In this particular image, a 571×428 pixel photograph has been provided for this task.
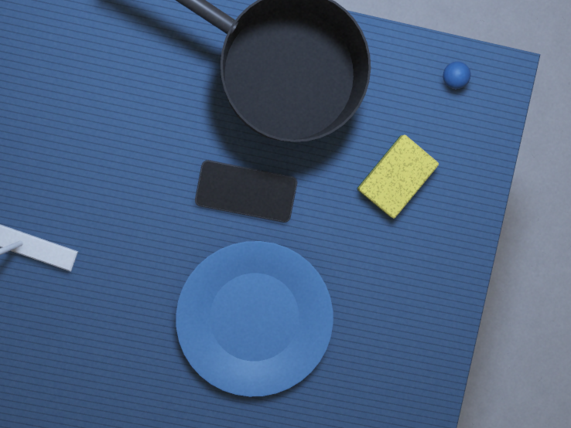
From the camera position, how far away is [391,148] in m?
1.226

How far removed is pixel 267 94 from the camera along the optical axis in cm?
121.8

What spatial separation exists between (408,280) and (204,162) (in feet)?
1.148

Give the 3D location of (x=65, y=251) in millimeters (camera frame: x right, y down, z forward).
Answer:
(-317, 54, 1203)

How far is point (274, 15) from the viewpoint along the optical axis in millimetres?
1212

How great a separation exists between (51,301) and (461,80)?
0.674 meters

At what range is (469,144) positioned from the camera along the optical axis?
125.0 centimetres

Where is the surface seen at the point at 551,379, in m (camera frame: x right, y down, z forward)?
(0.709, 0.443, 2.243)

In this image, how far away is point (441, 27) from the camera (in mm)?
2159

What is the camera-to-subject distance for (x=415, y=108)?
1.240m

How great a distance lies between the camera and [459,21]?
7.093ft

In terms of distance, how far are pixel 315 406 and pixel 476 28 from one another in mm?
1273

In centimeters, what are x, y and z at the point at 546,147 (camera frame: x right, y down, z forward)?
(68.4, -17.3, 220.1)

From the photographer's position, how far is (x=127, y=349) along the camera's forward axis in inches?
48.47

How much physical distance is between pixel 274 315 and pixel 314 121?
0.958 feet

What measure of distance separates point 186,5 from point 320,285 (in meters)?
0.441

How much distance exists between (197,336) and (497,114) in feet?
1.814

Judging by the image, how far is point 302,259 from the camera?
4.011ft
